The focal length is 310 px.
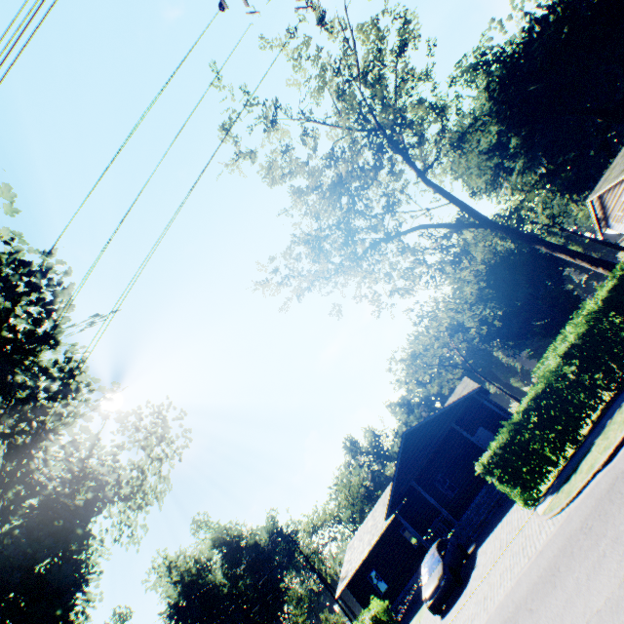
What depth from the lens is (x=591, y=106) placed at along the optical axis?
2068 inches

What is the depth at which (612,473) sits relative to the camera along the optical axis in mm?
7859

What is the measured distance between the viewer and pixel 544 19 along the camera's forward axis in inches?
1702

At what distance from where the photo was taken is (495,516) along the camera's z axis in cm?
1764

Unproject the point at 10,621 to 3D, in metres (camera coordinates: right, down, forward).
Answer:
(-8.33, 8.55, 8.62)

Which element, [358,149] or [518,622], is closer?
[518,622]

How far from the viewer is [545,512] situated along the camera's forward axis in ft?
33.2

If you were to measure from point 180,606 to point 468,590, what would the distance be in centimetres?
6952

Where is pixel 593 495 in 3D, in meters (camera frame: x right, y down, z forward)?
(7.19, 4.70, 7.98)

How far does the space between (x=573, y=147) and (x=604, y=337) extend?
54285 millimetres

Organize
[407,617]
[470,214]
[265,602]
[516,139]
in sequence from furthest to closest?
1. [265,602]
2. [516,139]
3. [407,617]
4. [470,214]

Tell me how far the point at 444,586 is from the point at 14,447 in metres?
17.5

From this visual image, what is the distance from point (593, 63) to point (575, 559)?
2597 inches

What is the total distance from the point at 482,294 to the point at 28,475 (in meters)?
55.1

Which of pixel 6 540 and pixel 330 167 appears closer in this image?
pixel 6 540

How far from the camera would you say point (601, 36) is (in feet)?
134

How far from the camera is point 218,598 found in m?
58.8

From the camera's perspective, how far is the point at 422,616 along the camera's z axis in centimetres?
1803

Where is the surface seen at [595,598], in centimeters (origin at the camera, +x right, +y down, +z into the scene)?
(486, 491, 536)

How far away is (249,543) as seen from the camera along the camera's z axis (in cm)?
7644

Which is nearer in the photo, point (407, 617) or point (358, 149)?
point (358, 149)

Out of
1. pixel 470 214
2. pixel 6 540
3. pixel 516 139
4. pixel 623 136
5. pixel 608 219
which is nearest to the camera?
pixel 6 540

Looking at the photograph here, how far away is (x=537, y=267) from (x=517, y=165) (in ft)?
51.4
